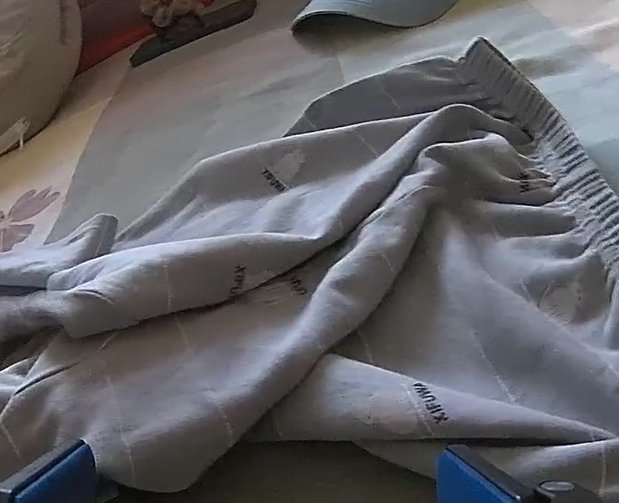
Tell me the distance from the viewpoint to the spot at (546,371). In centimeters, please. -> Its depth is about 20.0 cm.
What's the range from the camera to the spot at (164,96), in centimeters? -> Close to 55.8 cm.
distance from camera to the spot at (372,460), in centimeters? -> I'd estimate 20.5 cm.
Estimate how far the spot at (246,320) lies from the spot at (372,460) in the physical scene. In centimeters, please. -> Just about 7.7 cm.
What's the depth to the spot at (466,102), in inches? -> It's about 13.0 in away.
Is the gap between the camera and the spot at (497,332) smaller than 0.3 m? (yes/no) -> yes
